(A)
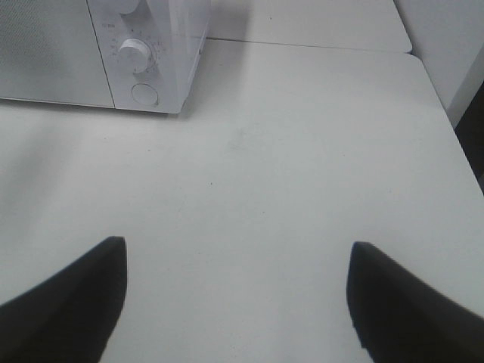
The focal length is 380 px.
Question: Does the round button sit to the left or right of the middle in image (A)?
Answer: left

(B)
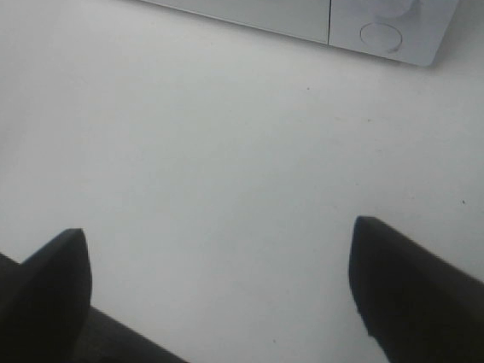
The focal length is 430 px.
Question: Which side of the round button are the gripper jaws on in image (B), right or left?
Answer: left

